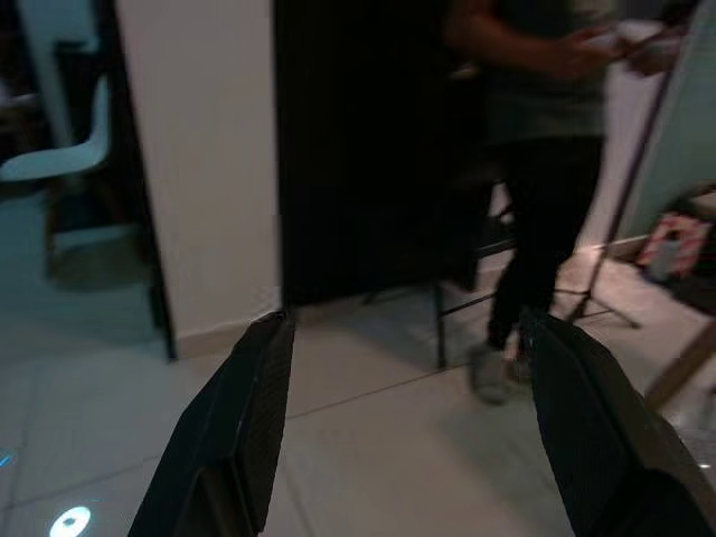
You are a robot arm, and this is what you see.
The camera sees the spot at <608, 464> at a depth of 7.4 centimetres.
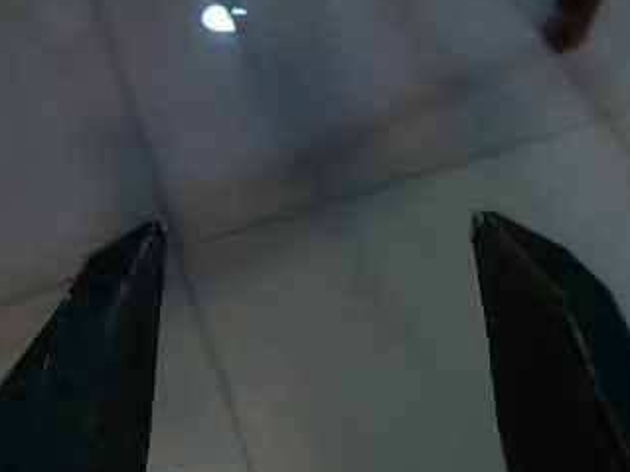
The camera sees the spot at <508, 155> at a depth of 102.1 centimetres.
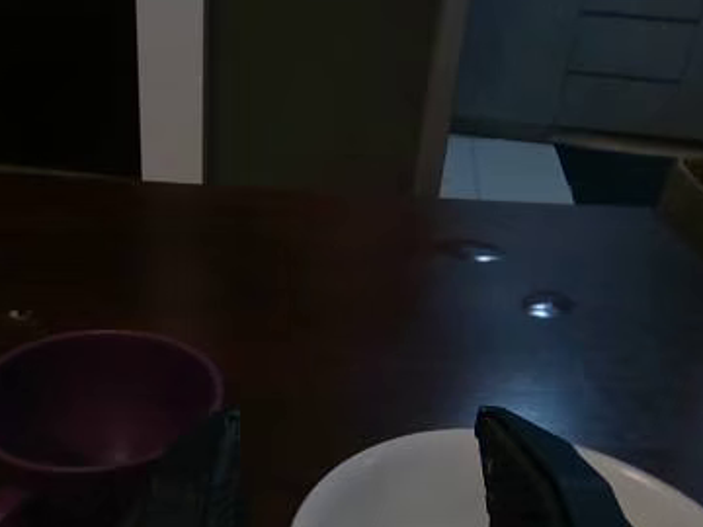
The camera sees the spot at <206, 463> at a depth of 8.5 centimetres.
